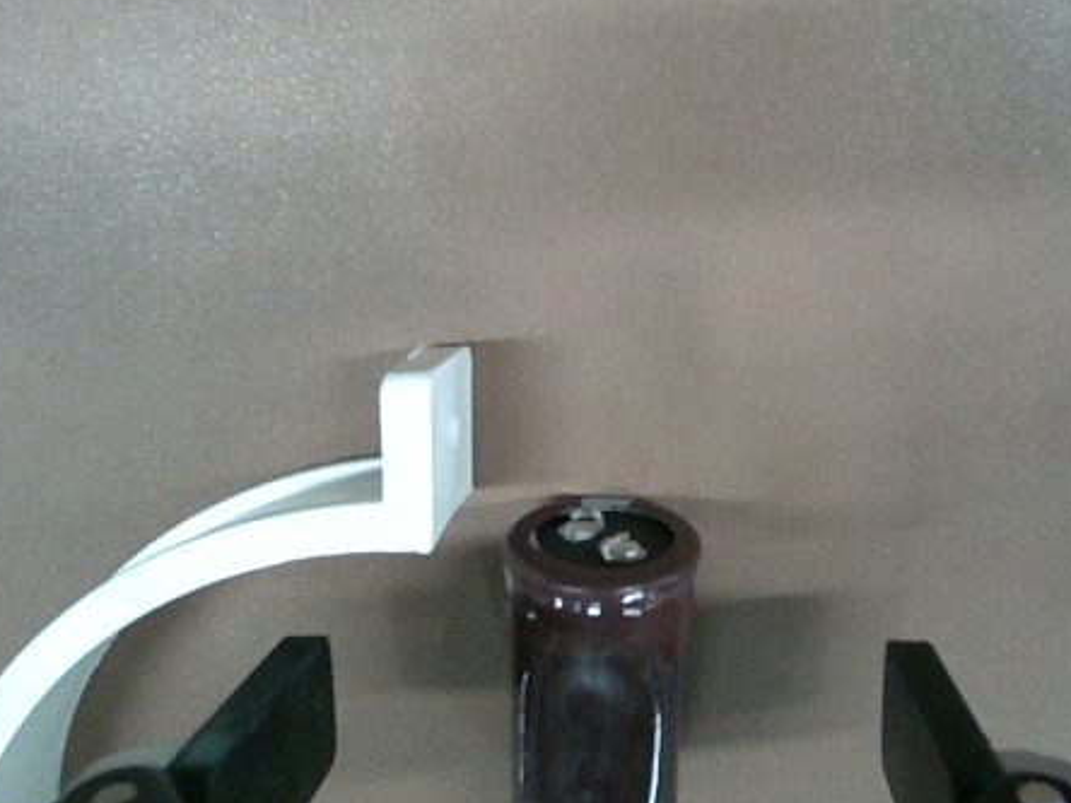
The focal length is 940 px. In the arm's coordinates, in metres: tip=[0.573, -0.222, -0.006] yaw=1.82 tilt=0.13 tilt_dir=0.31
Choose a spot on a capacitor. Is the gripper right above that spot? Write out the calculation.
Capacitor: at (601, 712)
Going straight down, the gripper lands at: (607, 691)
Offset right in the image ≈ 0.002 m
Offset up in the image ≈ 0.014 m (as if seen from straight overhead; perspective puts the point's pixel below the landing spot)
Image right, in the arm's axes = (cos(yaw), sin(yaw)) = (cos(1.82), sin(1.82)) = (-0.247, 0.969)
Image up, in the arm's axes = (-sin(yaw), cos(yaw)) = (-0.969, -0.247)
Move = offset right × image right + offset up × image up = 0.002 × (-0.247, 0.969) + 0.014 × (-0.969, -0.247) = (-0.014, -0.002) m
Target = tip + move = (0.573, -0.222) + (-0.014, -0.002) = (0.559, -0.224) m
Length of the move = √((-0.014)² + (-0.002)²) = 0.014 m
Lined up (within 0.02 m)? 0.014 < 0.02, so yes
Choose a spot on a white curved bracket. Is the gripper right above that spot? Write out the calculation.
White curved bracket: at (247, 536)
Going straight down, the gripper lands at: (607, 691)
Offset right in the image ≈ -0.048 m
Offset up in the image ≈ 0.041 m
Image right, in the arm's axes = (cos(yaw), sin(yaw)) = (cos(1.82), sin(1.82)) = (-0.247, 0.969)
Image up, in the arm's axes = (-sin(yaw), cos(yaw)) = (-0.969, -0.247)
Move = offset right × image right + offset up × image up = -0.048 × (-0.247, 0.969) + 0.041 × (-0.969, -0.247) = (-0.028, -0.057) m
Target = tip + move = (0.573, -0.222) + (-0.028, -0.057) = (0.545, -0.279) m
Length of the move = √((-0.028)² + (-0.057)²) = 0.064 m
Lined up (within 0.02 m)? 0.064 ≥ 0.02, so no
